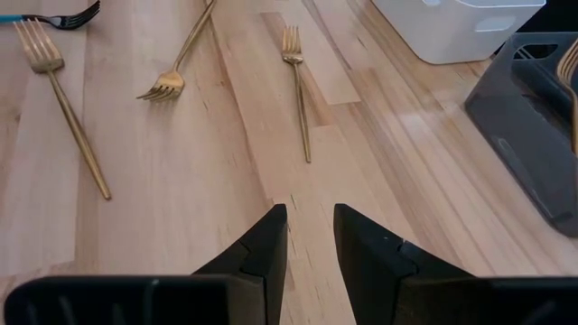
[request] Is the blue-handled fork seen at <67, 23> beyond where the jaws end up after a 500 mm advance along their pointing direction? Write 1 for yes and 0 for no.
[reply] 0
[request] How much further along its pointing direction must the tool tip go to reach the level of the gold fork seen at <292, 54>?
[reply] 276 mm
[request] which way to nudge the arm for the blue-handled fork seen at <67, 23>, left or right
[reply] Left
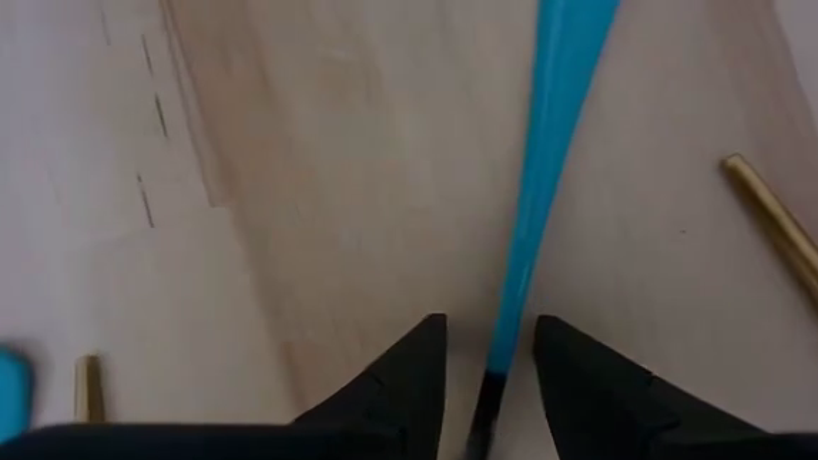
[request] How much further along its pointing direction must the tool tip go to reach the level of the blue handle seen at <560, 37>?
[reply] 17 mm
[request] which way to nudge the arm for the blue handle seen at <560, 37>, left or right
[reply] Right
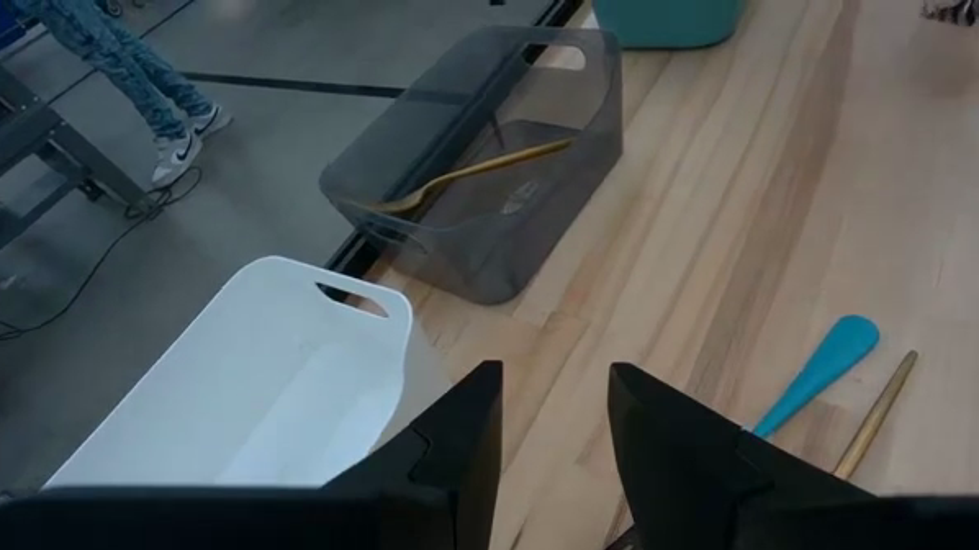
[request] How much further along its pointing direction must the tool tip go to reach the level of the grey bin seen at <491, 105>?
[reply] 398 mm
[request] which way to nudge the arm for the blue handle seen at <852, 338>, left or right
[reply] Right
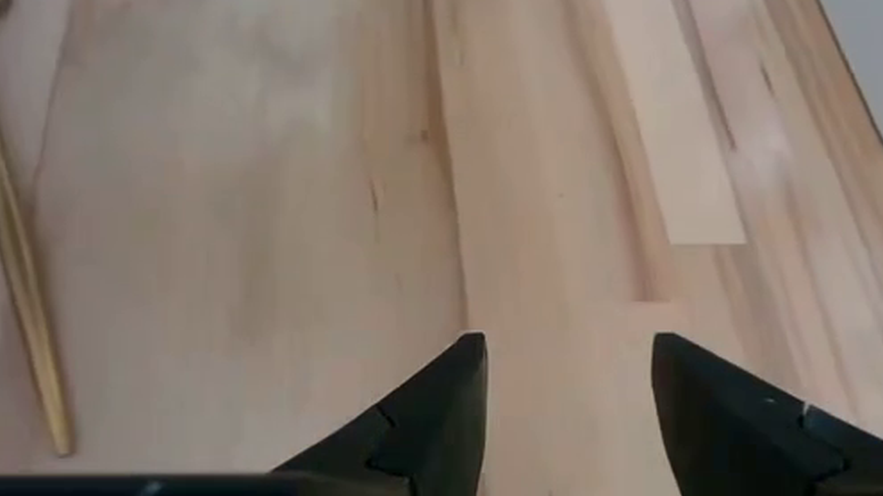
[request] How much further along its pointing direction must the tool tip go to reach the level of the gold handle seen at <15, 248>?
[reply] 66 mm
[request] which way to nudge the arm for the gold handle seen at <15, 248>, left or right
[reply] Left
